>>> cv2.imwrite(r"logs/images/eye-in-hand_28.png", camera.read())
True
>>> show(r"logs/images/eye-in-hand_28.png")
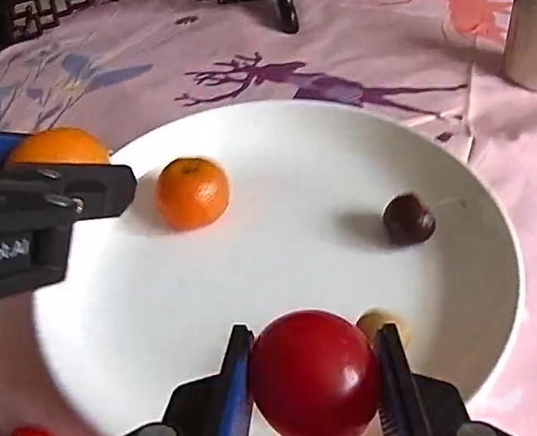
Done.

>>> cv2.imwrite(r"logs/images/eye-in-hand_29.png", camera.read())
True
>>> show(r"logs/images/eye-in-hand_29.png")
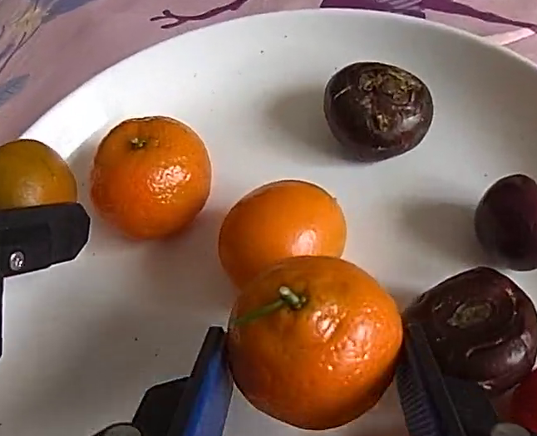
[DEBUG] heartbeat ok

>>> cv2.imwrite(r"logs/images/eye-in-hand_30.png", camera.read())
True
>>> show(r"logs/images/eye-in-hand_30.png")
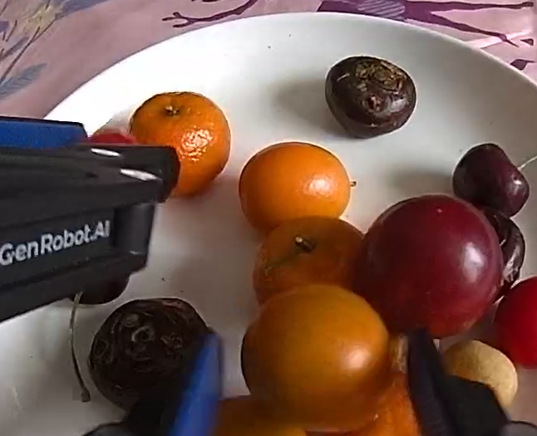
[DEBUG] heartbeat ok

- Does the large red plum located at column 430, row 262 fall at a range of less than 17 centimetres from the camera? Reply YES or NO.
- YES
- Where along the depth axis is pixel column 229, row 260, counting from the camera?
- 19.5 centimetres
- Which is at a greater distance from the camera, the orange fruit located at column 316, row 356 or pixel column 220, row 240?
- Pixel column 220, row 240
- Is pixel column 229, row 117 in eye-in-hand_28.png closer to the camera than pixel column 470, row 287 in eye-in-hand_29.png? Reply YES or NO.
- NO
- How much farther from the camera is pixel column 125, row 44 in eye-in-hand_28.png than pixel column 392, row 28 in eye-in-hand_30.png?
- 28.3 centimetres
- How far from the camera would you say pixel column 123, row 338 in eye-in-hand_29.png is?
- 16.8 centimetres
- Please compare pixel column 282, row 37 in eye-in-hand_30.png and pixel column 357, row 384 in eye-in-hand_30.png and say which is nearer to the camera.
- Pixel column 357, row 384 in eye-in-hand_30.png
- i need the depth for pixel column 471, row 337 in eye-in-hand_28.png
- 22.4 centimetres
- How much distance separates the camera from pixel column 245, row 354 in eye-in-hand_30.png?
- 12.1 centimetres
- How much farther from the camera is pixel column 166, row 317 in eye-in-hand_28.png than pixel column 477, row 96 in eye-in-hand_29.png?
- 8.3 centimetres
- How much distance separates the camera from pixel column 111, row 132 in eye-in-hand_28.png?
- 39.0 centimetres
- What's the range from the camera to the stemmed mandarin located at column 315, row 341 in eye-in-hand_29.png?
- 10.0 centimetres
